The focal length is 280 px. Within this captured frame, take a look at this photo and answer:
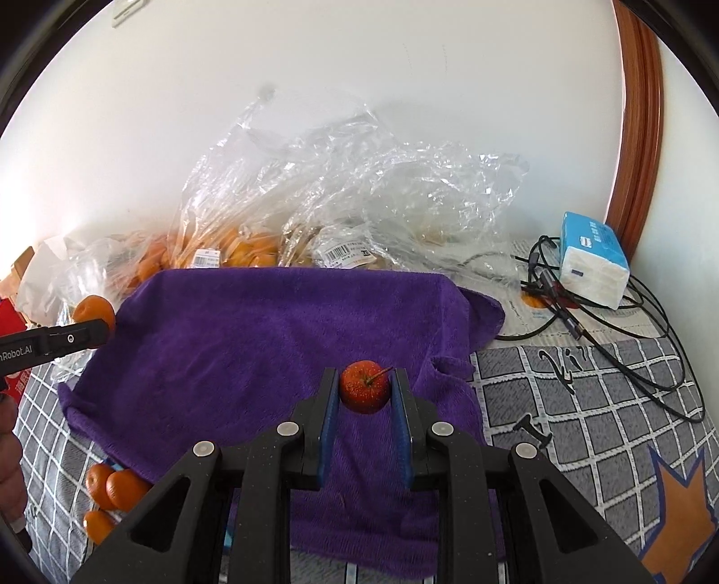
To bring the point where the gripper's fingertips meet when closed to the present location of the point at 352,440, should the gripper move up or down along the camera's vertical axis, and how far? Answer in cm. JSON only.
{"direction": "down", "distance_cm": 4.8}

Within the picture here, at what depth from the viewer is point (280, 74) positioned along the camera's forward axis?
0.24 meters

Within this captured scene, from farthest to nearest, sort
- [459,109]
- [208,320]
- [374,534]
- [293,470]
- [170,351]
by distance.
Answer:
[459,109]
[208,320]
[170,351]
[374,534]
[293,470]

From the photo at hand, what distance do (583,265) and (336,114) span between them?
335 millimetres

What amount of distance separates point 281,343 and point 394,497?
0.15 m

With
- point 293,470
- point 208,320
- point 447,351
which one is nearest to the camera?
point 293,470

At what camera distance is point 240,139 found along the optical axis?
0.22 meters

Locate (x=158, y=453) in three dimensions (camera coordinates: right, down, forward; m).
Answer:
(-0.155, 0.111, 0.142)

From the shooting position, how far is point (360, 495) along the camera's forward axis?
132mm

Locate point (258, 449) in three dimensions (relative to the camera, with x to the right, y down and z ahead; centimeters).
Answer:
(-2.9, 3.9, 6.4)

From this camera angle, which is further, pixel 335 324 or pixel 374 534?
pixel 335 324

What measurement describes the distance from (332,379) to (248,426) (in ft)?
0.34

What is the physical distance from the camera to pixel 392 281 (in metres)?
0.23

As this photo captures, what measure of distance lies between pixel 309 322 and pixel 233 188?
20.9 centimetres

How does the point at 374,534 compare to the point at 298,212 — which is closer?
the point at 374,534

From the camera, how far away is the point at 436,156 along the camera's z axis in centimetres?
23.6

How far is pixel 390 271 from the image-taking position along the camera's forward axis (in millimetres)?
237

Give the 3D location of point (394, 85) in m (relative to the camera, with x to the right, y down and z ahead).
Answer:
(0.036, -0.266, 0.254)

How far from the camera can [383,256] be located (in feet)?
0.85

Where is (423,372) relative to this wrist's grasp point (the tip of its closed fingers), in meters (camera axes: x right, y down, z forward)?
(0.034, 0.003, 0.029)

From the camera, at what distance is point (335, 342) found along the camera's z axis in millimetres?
221

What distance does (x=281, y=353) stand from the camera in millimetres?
214

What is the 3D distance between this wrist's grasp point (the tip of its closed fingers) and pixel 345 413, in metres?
0.06

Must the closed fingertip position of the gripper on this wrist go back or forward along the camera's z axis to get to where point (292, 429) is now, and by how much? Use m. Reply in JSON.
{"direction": "back", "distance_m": 0.055}

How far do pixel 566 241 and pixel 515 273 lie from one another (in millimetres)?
79

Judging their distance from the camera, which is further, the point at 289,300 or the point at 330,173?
the point at 330,173

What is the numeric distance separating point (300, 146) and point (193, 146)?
0.18 m
